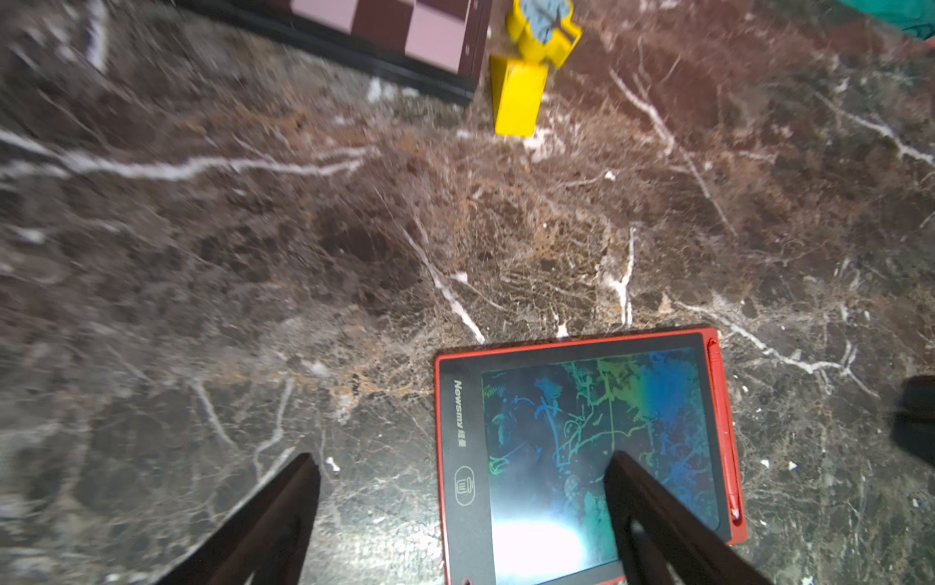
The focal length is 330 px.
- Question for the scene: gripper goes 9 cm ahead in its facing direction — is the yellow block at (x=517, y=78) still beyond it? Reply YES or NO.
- YES.
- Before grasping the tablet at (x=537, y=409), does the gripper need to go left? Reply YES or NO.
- NO.
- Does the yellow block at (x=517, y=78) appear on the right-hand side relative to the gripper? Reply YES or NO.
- YES.
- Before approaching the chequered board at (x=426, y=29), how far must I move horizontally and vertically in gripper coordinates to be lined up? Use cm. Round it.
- Left: 2 cm, up: 13 cm.
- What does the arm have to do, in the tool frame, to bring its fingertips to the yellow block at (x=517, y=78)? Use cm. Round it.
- Right: 4 cm, up: 10 cm, forward: 19 cm.
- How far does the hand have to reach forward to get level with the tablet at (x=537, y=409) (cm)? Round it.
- 9 cm.
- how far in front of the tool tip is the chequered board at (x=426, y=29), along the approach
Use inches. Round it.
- 7 in.
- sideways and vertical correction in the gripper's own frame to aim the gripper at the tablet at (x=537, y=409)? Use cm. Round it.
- Right: 5 cm, down: 7 cm.
